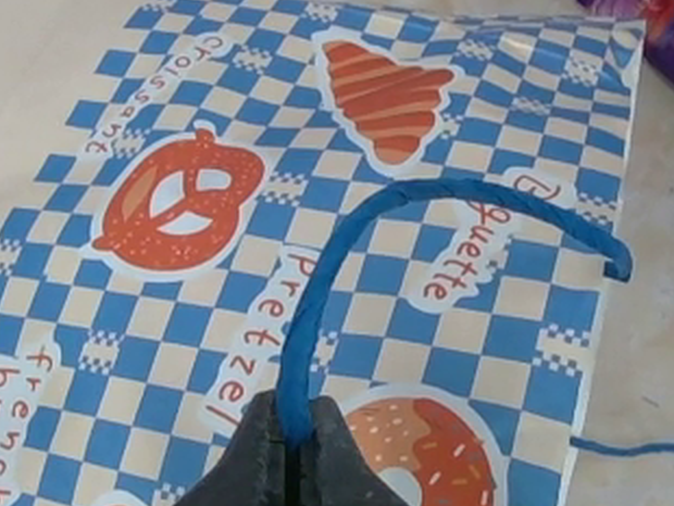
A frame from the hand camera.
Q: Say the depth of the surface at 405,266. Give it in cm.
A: The camera is 21.3cm from the surface at 405,266.
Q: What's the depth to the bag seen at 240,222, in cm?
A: About 23.7cm from the camera.
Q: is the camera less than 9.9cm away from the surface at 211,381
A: No
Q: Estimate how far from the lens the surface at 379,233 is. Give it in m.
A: Its depth is about 0.220m.
